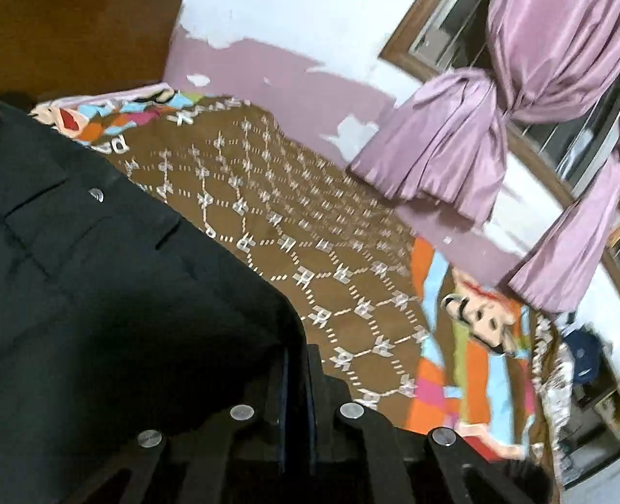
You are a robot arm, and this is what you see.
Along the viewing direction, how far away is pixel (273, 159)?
About 75.7 centimeters.
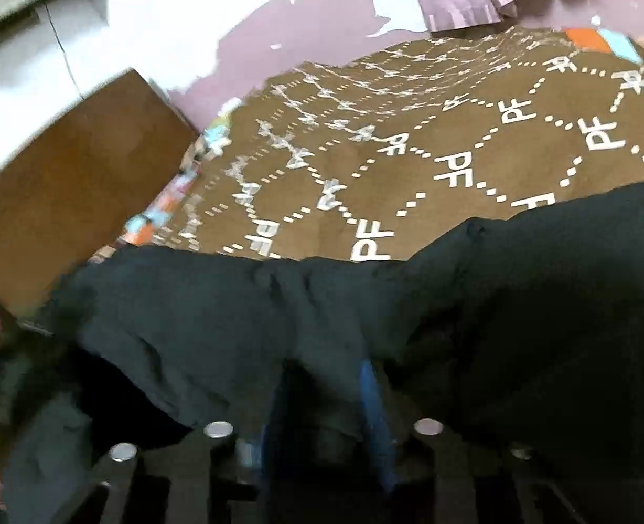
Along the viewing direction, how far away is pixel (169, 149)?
About 101.3 centimeters.
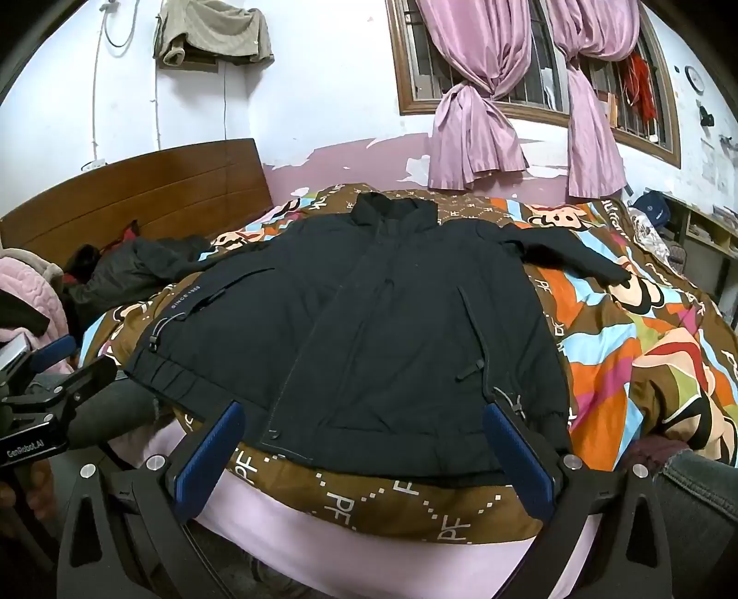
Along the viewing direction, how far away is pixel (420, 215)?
About 66.6 centimeters.
